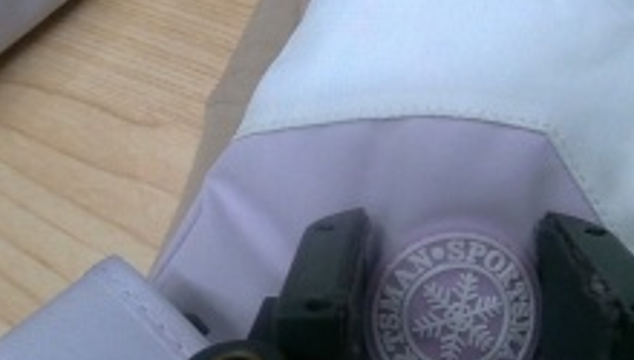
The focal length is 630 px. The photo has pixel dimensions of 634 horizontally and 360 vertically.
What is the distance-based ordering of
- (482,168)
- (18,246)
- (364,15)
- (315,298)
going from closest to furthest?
(315,298)
(482,168)
(364,15)
(18,246)

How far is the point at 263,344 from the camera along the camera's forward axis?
0.07 m

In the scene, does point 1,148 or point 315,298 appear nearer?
point 315,298

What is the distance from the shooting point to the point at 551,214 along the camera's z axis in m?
0.09

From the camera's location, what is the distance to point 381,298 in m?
0.09

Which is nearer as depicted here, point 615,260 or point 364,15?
point 615,260

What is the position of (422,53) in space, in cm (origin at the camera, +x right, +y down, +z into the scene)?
(1.9, -2.3, 11.4)

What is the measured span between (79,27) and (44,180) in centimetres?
5.4

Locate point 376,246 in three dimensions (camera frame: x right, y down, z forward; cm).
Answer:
(0.9, 1.0, 9.4)

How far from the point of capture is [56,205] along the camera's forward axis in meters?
0.16

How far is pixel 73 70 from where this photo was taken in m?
0.18

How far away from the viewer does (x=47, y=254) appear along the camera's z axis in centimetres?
15.0

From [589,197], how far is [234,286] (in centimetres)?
5.9

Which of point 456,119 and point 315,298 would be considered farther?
point 456,119

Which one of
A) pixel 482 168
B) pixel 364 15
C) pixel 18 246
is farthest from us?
pixel 18 246

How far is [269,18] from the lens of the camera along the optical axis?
0.601 feet

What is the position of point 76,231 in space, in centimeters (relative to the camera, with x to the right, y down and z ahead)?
(-5.5, 1.2, 15.2)

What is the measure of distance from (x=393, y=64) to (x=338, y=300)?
5.5cm

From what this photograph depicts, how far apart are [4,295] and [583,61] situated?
0.430ft

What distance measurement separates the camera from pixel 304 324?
0.231ft

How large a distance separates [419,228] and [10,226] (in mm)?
109

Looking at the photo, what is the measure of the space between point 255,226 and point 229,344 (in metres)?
0.04

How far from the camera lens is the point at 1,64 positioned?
190mm
